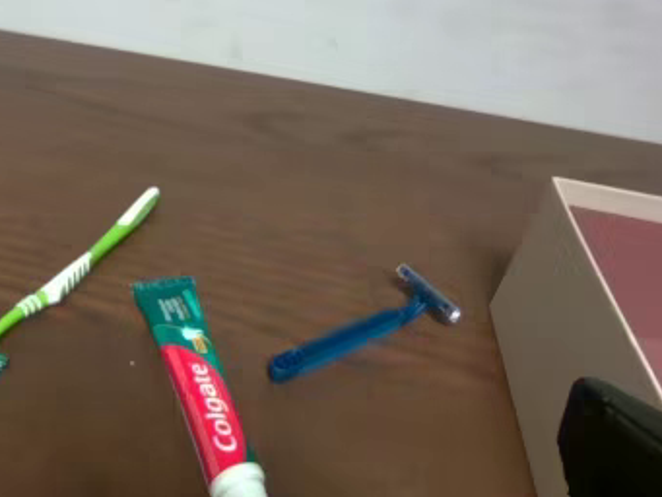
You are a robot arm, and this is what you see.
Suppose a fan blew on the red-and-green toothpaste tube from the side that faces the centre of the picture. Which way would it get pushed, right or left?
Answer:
left
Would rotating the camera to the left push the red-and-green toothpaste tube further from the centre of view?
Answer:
no
